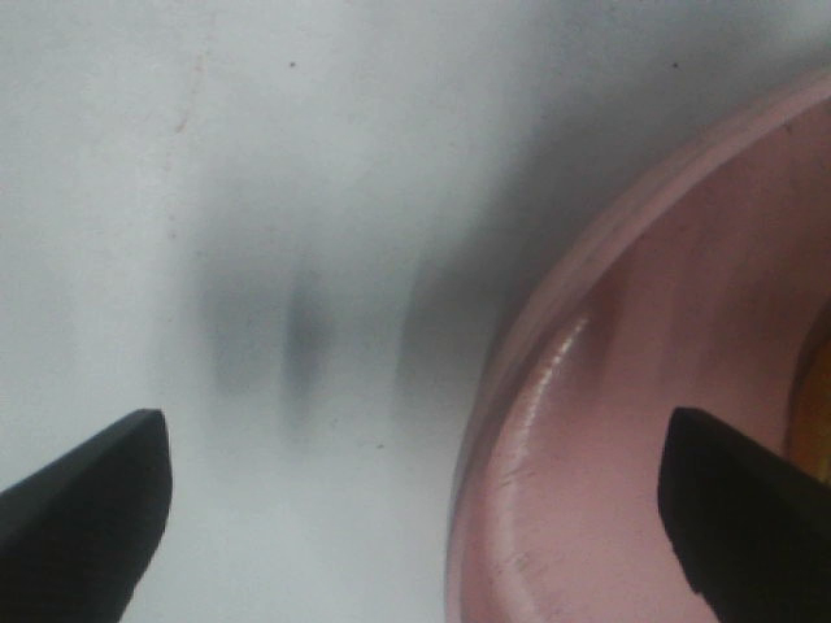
**Is there a pink plate in view? (yes/no)**
yes

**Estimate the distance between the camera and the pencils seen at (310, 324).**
I can't tell, because I don't see any pencils.

